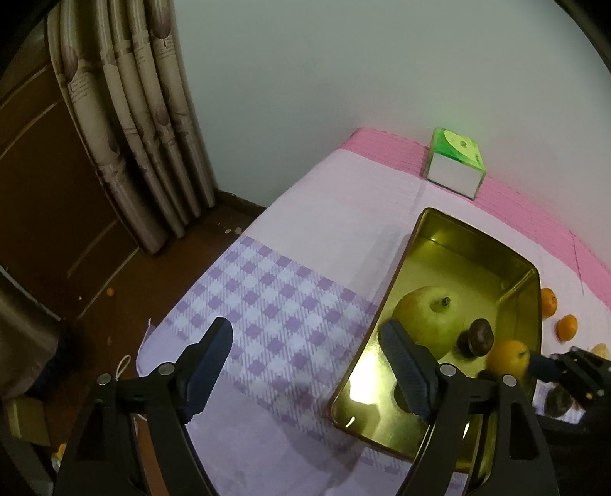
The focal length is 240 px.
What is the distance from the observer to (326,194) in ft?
1.064

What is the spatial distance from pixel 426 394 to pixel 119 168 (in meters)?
0.918

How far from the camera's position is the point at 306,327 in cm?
20.9

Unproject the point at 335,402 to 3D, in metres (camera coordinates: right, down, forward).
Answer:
(0.019, 0.098, 0.127)

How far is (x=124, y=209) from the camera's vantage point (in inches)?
26.87

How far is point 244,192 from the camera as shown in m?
0.946

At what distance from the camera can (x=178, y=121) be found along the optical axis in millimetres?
704

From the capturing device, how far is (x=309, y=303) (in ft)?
0.731

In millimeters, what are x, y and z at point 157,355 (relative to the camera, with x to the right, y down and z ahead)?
(-148, 105, 186)

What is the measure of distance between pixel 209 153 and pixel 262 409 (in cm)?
96.2

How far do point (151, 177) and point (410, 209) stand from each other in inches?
32.85

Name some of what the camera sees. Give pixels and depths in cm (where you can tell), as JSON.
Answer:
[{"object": "tin", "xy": [397, 274]}, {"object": "green fruit", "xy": [428, 316], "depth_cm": 15.0}, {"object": "held orange", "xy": [507, 356]}]

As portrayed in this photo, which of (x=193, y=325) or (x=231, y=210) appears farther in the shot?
(x=231, y=210)

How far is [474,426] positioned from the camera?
12.9cm

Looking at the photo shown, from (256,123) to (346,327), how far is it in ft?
2.151

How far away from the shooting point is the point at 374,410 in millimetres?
157

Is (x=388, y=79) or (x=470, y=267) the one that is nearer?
(x=470, y=267)
